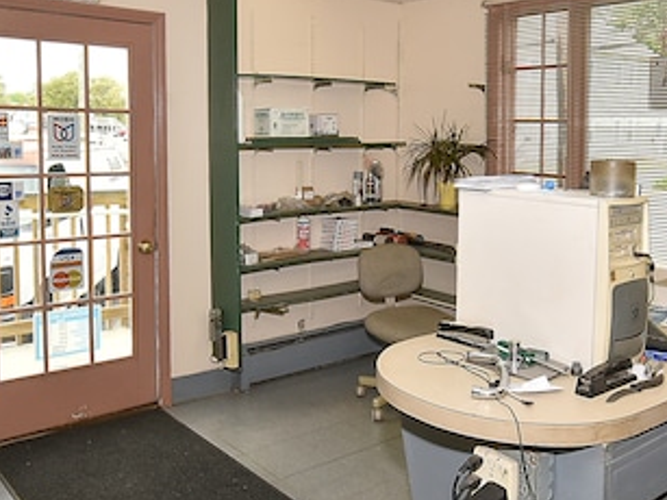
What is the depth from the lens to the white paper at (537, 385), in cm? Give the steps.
Edge pixels: (508, 391), (557, 385)
True size across the view: about 10.9 cm
Size in pixels = sqrt((557 - 508)^2 + (391 - 385)^2) = 49 px
Focal length: about 760 px
Distance = focal length * true size / size in pixels = 760 * 10.9 / 49 = 169.1 cm
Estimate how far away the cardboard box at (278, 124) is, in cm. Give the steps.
Edge pixels: (252, 122), (310, 122)
True size across the view: about 36.4 cm
Size in pixels = 310 - 252 = 58 px
Distance = focal length * true size / size in pixels = 760 * 36.4 / 58 = 477.0 cm
